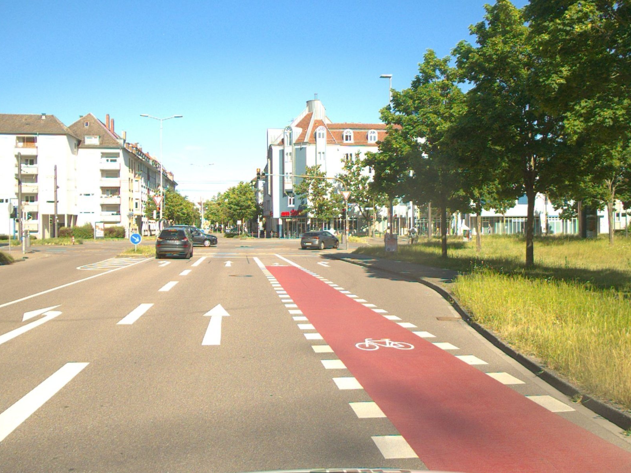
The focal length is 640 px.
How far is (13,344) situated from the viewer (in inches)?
351

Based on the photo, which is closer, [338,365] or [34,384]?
[34,384]

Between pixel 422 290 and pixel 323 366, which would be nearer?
pixel 323 366

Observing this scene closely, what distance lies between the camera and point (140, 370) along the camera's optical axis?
24.1 feet

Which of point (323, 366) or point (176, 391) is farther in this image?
point (323, 366)

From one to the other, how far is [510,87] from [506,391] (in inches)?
633

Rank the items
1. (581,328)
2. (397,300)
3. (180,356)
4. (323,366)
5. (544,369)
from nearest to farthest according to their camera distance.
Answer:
(544,369)
(323,366)
(180,356)
(581,328)
(397,300)

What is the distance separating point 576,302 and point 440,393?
4.69m

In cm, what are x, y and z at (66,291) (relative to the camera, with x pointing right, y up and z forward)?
(-653, -138, 1679)

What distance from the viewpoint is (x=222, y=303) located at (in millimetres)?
14289

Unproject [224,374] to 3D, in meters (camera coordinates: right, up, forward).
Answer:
(-1.01, -1.47, 7.12)

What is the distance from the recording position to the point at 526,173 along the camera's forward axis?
2145 cm

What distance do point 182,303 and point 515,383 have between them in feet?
29.6

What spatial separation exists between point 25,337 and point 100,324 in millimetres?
1582

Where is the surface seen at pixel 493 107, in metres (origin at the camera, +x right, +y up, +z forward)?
(5.51, 3.80, 19.54)

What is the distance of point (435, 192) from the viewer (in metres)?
31.4

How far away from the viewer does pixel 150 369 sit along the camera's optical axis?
7363 mm

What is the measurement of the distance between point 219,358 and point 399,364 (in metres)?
2.22

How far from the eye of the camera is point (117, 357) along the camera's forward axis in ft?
26.7

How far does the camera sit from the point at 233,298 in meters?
15.2

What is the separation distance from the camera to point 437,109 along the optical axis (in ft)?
91.5

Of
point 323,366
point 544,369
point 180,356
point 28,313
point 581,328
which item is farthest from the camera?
point 28,313

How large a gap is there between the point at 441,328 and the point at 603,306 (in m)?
2.53
